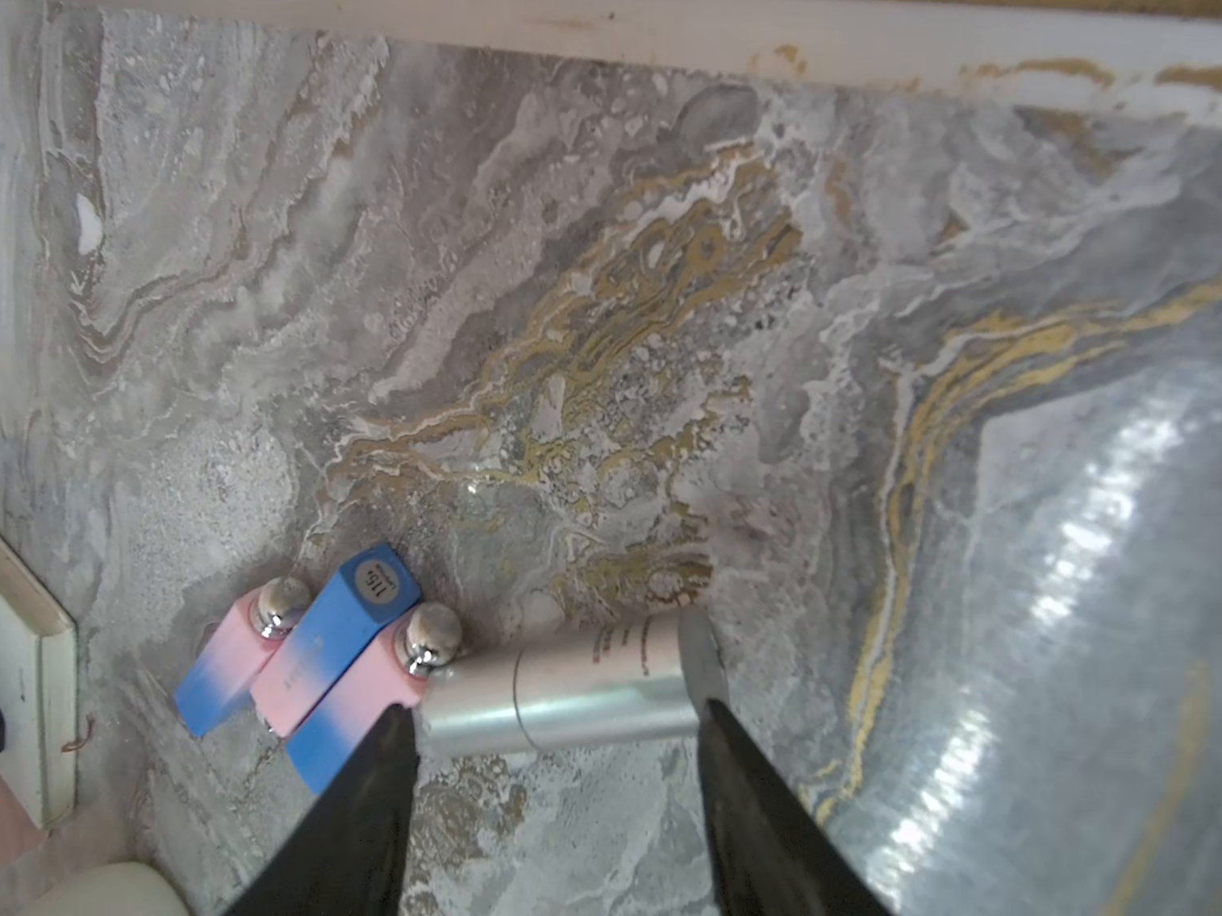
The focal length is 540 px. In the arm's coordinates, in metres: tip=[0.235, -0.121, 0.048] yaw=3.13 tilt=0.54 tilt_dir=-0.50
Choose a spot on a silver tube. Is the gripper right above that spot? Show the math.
Silver tube: at (619, 682)
Spot straight below the gripper: (615, 658)
Error right in the picture ≈ 0.002 m
Error up in the picture ≈ -0.003 m
Picture right, in the arm's axes = (cos(yaw), sin(yaw)) = (cos(3.13), sin(3.13)) = (-1.000, 0.012)
Picture up, in the arm's axes = (-sin(yaw), cos(yaw)) = (-0.012, -1.000)
Move = error right · picture right + error up · picture up = 0.002 · (-1.000, 0.012) + (-0.003) · (-0.012, -1.000) = (-0.002, 0.003) m
Goal = tip + move = (0.235, -0.121) + (-0.002, 0.003) = (0.233, -0.118) m
Distance to move = √((-0.002)² + 0.003²) = 0.004 m
Lined up (within 0.02 m)? 0.004 < 0.02, so yes
